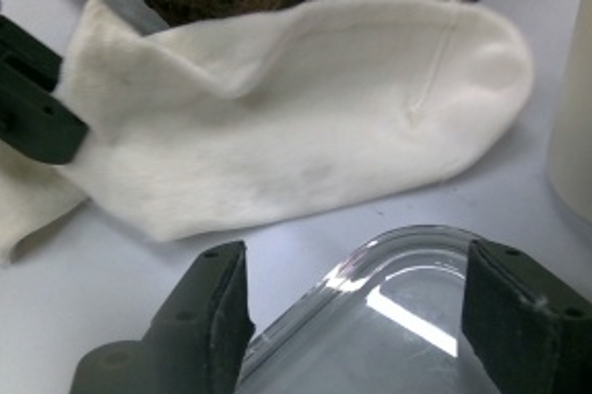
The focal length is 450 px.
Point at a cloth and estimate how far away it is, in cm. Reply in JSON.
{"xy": [271, 118], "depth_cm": 15.6}
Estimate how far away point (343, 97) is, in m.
0.16
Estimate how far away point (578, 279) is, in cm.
12.4
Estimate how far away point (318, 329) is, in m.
0.13
